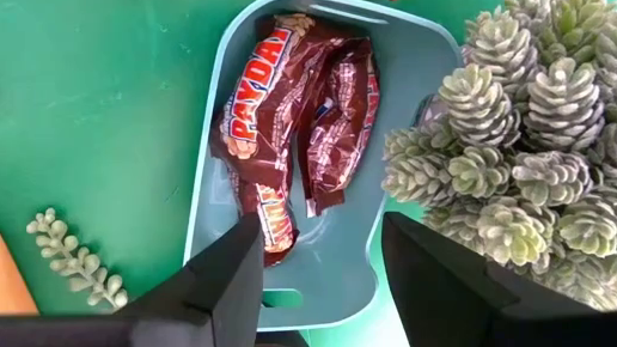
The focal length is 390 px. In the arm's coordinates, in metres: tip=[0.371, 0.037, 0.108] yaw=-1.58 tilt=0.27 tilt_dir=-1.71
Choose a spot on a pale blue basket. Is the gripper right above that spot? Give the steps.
Pale blue basket: at (297, 279)
Going straight down, the gripper lands at: (260, 142)
Error right in the image ≈ 0.021 m
Error up in the image ≈ -0.087 m
Image right, in the arm's axes = (cos(yaw), sin(yaw)) = (cos(-1.58), sin(-1.58)) = (-0.009, -1.000)
Image up, in the arm's axes = (-sin(yaw), cos(yaw)) = (1.000, -0.009)
Move = error right × image right + error up × image up = 0.021 × (-0.009, -1.000) + (-0.087) × (1.000, -0.009) = (-0.087, -0.020) m
Goal = tip + move = (0.371, 0.037) + (-0.087, -0.020) = (0.284, 0.017) m
Length of the move = √((-0.087)² + (-0.020)²) = 0.089 m
Lined up (within 0.02 m)? 0.089 ≥ 0.02, so no
